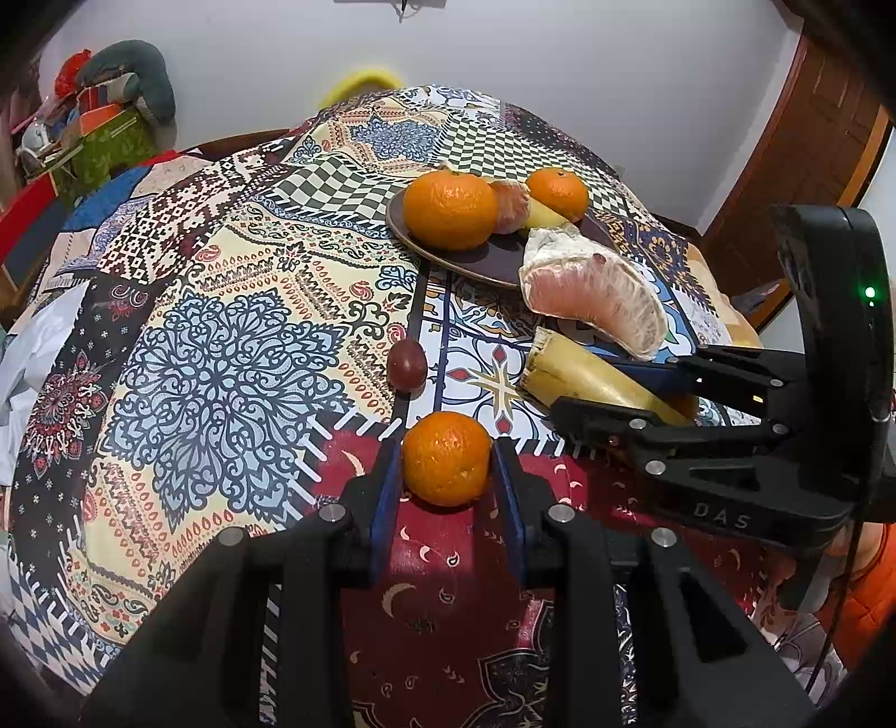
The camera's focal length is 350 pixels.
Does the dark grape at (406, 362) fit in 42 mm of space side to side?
Yes
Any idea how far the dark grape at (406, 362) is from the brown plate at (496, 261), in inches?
4.8
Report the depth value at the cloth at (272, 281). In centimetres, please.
18.6
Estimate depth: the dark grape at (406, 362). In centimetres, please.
15.5
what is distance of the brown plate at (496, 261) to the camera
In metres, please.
0.239
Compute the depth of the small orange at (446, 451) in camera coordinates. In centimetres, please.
11.2
